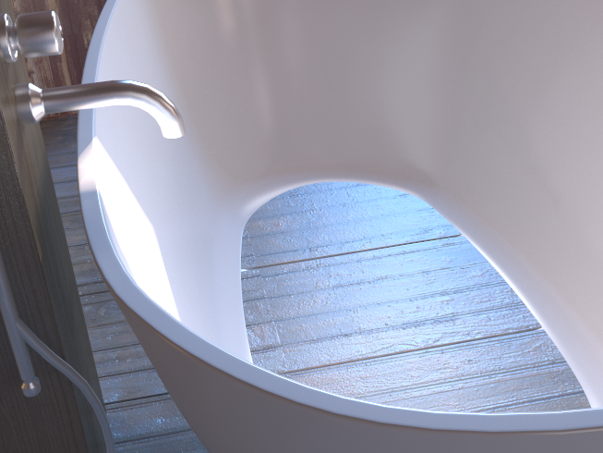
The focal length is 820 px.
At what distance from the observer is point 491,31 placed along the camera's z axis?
217cm

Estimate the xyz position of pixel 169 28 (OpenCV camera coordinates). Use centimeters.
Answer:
(-36, -54, 220)

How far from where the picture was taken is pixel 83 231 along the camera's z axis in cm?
227

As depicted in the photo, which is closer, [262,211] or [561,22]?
[561,22]

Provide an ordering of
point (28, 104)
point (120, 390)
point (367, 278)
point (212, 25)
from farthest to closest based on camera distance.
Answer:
point (212, 25) > point (367, 278) > point (120, 390) > point (28, 104)

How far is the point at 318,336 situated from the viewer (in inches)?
73.7

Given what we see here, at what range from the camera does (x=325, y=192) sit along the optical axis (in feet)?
7.84

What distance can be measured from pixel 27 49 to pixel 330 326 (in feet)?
3.39

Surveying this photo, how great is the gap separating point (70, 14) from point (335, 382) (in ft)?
5.48

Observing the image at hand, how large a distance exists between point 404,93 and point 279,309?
2.72 feet

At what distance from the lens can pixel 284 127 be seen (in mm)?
2471

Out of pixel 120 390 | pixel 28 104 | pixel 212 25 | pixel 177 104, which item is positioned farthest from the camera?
pixel 212 25

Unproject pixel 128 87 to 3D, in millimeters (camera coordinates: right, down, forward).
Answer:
(-249, -201, 1167)

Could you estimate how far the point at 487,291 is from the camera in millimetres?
1986

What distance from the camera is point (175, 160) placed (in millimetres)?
2057

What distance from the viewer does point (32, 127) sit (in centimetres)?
125

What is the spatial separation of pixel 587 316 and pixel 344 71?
1.05 m

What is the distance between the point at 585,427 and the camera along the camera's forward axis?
2.55 ft

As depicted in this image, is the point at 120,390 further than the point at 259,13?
No

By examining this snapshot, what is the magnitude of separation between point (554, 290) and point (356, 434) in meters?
1.22

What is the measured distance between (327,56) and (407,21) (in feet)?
0.85

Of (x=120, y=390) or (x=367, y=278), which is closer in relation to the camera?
(x=120, y=390)

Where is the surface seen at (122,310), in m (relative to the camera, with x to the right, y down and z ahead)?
(-0.22, 0.10, 0.99)
